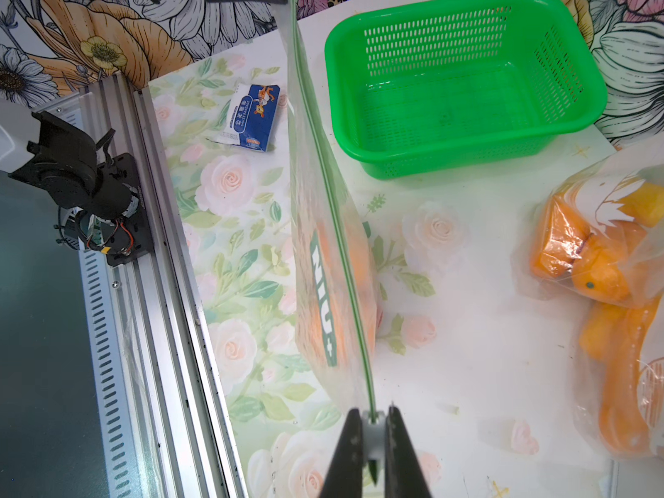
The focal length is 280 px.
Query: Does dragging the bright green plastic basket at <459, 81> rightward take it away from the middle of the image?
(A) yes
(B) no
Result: (A)
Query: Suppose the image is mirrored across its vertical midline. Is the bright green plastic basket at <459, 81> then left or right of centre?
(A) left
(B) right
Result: (A)
